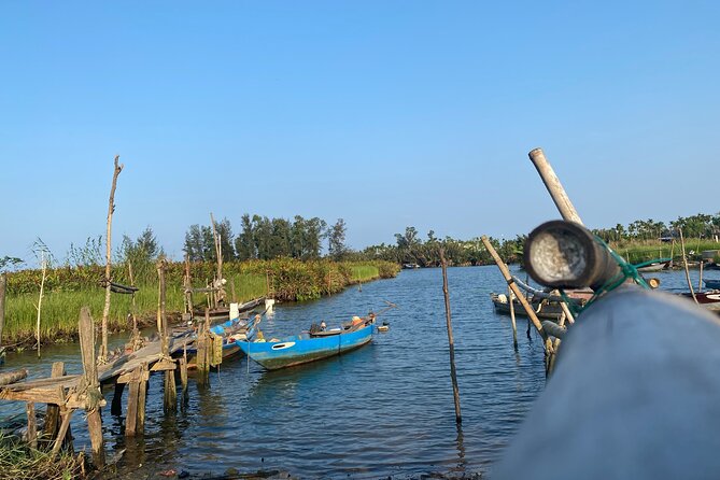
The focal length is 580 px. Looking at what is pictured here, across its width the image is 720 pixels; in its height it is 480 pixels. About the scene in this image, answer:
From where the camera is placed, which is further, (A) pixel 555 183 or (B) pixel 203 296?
(B) pixel 203 296

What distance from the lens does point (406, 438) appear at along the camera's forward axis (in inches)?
466

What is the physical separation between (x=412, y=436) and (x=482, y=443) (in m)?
1.45

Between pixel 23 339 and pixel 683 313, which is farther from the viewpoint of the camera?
pixel 23 339

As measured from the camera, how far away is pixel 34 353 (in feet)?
74.7

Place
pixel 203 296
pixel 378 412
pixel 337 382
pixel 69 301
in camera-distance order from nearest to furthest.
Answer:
pixel 378 412 → pixel 337 382 → pixel 69 301 → pixel 203 296

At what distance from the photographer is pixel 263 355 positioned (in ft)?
60.0

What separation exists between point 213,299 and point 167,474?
26.4 metres

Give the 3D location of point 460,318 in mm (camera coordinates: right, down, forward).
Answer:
(5557, 4332, 32219)

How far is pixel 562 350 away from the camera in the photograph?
145 centimetres

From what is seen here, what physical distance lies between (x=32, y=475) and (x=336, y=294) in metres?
45.9

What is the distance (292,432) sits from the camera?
12.9 metres

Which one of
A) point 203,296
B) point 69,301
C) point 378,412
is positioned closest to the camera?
point 378,412

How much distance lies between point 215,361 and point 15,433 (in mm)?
7661

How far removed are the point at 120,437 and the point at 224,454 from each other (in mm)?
2674

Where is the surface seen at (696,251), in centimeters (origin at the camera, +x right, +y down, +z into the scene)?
(3255, 109, 5606)

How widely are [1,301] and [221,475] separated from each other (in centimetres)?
453

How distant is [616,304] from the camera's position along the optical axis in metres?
1.46

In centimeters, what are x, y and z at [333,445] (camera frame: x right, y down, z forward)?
(-55, 417, 1180)

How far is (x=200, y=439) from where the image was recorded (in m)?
12.4

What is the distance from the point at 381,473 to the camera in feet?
32.4

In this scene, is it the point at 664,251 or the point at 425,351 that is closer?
the point at 425,351

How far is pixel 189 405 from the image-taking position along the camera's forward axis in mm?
15320
